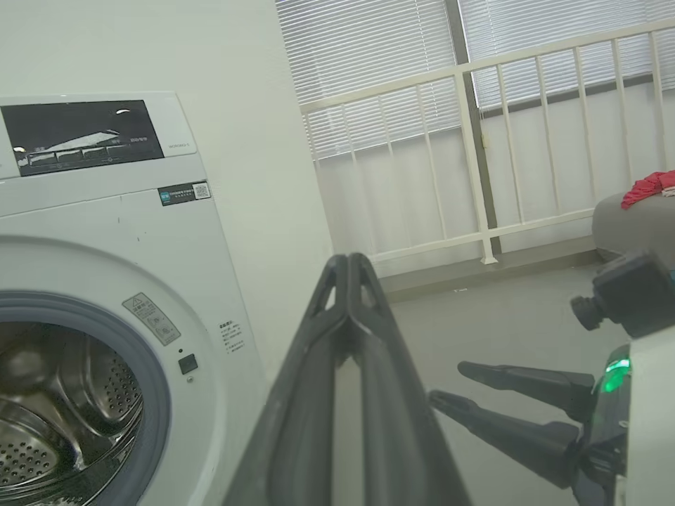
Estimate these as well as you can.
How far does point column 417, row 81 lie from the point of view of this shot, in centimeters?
164.9 cm
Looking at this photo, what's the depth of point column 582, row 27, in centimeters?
150.6 cm
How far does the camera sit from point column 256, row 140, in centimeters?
112.8 cm
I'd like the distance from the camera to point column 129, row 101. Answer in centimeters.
44.6 cm
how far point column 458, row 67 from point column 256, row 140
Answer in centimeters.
113.5 cm
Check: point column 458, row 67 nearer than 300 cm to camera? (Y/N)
Y
